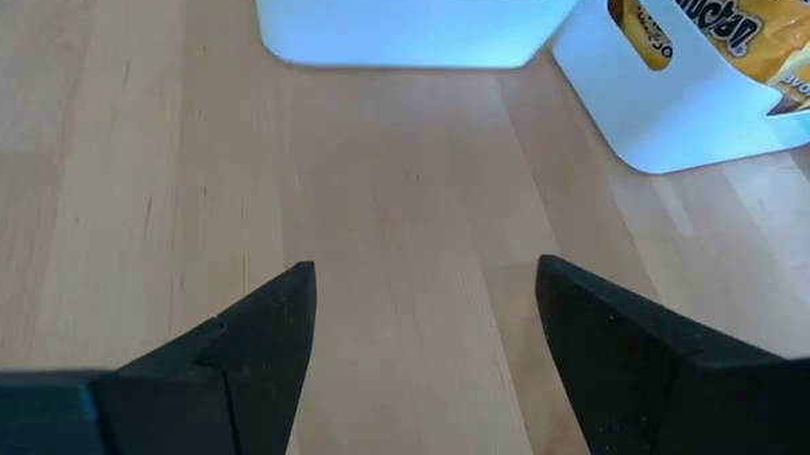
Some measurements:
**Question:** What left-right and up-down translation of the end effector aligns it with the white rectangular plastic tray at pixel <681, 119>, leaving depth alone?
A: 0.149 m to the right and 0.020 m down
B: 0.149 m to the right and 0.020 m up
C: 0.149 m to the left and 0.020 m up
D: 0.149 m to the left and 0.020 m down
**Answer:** B

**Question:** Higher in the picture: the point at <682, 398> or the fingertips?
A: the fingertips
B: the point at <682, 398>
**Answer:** A

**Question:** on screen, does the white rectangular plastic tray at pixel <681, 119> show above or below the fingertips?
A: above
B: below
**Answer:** A

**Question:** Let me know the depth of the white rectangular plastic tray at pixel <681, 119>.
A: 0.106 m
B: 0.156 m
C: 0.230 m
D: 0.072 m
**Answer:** C

